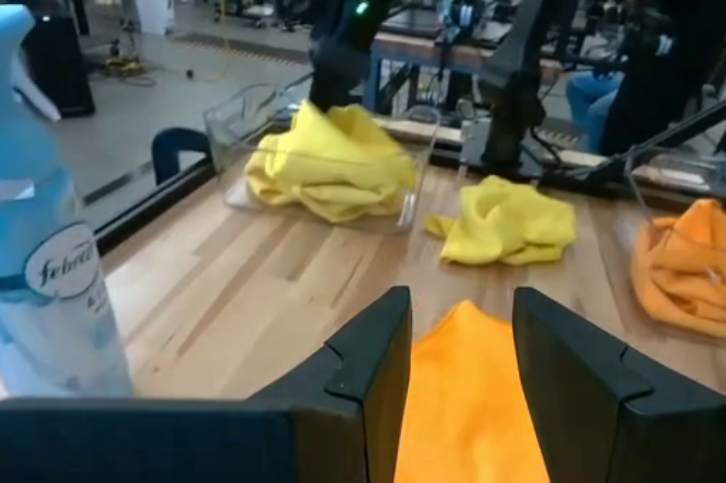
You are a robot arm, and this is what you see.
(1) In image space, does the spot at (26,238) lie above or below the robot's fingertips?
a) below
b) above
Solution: b)
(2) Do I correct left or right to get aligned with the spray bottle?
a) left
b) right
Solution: a)
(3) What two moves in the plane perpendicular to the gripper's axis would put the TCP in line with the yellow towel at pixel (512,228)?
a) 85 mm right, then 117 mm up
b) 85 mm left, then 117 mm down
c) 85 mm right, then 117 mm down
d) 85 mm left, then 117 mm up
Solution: c)
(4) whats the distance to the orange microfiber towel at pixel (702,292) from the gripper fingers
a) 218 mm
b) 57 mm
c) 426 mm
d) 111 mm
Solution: c)
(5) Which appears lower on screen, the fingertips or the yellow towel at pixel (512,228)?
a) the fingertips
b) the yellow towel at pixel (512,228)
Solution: a)
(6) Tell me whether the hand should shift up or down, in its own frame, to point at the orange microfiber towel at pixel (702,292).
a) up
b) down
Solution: b)
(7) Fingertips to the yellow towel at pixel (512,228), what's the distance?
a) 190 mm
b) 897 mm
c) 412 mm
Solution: c)
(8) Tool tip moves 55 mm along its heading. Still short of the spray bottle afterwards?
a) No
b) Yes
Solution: b)
